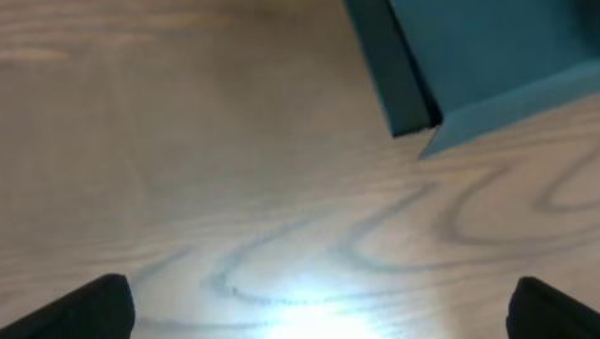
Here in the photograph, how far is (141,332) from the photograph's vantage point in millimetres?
346

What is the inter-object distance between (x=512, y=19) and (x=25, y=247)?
1.335 ft

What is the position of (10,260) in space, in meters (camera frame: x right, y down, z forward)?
(-0.232, 0.073, 0.339)

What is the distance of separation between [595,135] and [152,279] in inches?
16.72

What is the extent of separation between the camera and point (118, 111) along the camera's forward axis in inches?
13.63

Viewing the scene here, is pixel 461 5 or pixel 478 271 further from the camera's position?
pixel 478 271

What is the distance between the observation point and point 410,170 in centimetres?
36.3

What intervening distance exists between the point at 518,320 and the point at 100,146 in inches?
13.29

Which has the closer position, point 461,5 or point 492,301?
point 461,5

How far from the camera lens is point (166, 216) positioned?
1.142 feet

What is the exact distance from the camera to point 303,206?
356 millimetres

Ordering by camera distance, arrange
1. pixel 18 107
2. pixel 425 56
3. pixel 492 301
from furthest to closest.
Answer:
pixel 492 301, pixel 18 107, pixel 425 56

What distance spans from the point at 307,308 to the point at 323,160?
12.7cm

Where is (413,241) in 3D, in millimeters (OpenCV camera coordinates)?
(101, 64, 362)

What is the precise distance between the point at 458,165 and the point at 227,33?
23.8cm

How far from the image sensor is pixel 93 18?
34.5cm

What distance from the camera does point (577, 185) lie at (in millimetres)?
374

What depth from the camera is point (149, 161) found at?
34.7cm

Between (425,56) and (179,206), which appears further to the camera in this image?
(179,206)

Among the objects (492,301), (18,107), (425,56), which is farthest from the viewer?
(492,301)

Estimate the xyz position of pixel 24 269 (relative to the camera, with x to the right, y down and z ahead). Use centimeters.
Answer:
(-22.2, 8.0, 34.0)

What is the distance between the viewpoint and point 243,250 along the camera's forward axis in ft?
1.16

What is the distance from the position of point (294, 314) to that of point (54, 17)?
0.32m
